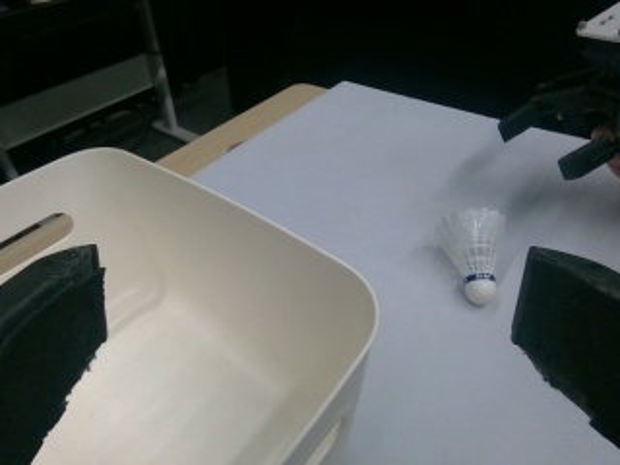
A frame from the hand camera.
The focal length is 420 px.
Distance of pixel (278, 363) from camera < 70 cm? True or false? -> true
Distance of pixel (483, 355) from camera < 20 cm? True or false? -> false
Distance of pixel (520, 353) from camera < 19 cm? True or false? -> false
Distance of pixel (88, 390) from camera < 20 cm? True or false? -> false
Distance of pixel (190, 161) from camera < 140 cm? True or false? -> true
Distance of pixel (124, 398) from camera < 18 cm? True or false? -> false
